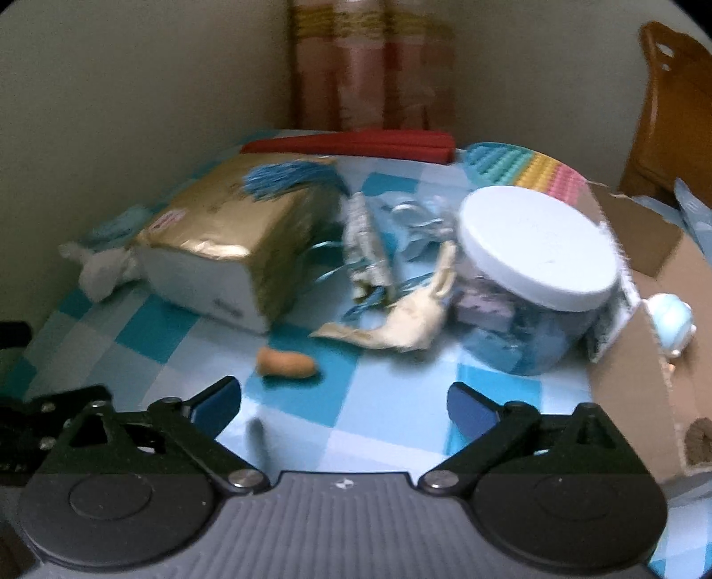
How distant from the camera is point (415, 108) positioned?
1.779 feet

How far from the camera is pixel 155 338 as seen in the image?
19.6cm

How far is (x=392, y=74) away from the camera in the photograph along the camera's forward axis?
0.480m

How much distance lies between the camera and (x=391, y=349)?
190 millimetres

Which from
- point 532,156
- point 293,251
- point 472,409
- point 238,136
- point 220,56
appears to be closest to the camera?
point 472,409

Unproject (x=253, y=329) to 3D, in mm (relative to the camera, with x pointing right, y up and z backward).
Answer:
(-55, -14, -195)

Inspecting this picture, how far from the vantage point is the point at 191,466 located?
0.186 feet

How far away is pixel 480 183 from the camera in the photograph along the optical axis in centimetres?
32.8

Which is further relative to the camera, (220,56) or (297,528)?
(220,56)

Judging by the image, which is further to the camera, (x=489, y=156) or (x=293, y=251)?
(x=489, y=156)

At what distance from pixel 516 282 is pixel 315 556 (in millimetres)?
136

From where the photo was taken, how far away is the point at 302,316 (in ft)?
0.682

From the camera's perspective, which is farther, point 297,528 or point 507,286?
point 507,286

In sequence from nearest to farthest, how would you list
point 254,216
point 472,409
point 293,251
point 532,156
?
point 472,409, point 254,216, point 293,251, point 532,156

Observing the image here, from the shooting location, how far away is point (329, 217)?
0.810 feet

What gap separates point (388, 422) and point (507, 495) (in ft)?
0.376

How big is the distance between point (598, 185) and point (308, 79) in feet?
1.734

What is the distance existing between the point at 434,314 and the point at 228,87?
429 millimetres

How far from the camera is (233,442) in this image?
0.151 meters

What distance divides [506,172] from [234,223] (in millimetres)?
328

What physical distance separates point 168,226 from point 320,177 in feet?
0.343

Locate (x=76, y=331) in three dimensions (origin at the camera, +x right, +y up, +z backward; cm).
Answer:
(-21.3, -2.0, -19.9)

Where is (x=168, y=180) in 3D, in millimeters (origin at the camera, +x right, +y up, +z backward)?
(-210, 150, -335)
